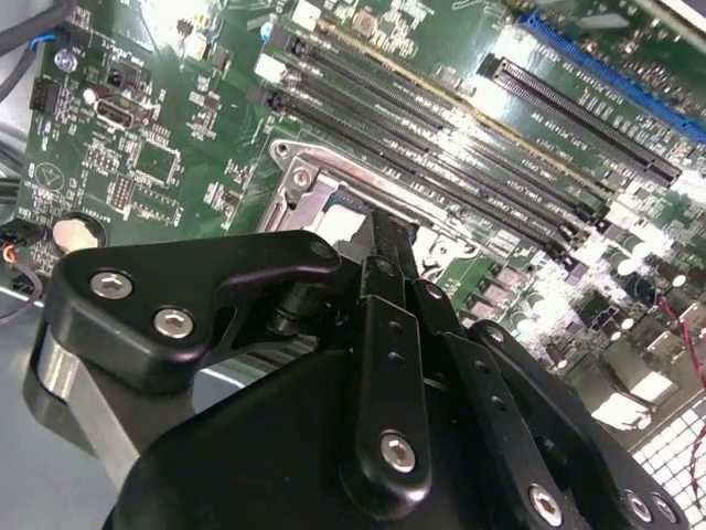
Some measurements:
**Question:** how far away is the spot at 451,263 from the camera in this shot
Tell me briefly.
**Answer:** 8.2 inches or so.

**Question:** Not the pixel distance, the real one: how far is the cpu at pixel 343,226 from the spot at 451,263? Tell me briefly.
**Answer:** Approximately 2.2 inches.

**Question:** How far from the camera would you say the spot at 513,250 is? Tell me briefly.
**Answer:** Approximately 8.1 inches.

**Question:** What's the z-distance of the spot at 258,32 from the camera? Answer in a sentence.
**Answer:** I'd say 6.5 inches.

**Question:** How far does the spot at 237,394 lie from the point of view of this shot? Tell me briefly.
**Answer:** Approximately 2.8 inches.

